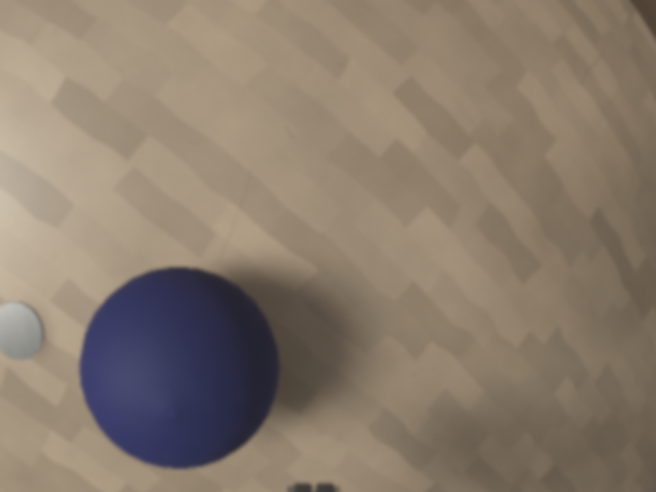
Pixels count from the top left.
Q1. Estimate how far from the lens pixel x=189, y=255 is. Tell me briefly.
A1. Measured from the camera, pixel x=189, y=255 is 0.167 m away.

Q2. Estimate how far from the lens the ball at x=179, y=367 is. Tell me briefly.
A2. Measured from the camera, the ball at x=179, y=367 is 0.107 m away.

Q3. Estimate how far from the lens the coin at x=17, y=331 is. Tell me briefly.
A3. Measured from the camera, the coin at x=17, y=331 is 0.150 m away.

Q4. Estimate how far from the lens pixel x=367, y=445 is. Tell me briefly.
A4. Measured from the camera, pixel x=367, y=445 is 0.193 m away.

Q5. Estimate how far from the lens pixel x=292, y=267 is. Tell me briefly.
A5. Measured from the camera, pixel x=292, y=267 is 0.177 m away.

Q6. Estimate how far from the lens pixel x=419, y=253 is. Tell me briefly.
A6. Measured from the camera, pixel x=419, y=253 is 0.188 m away.

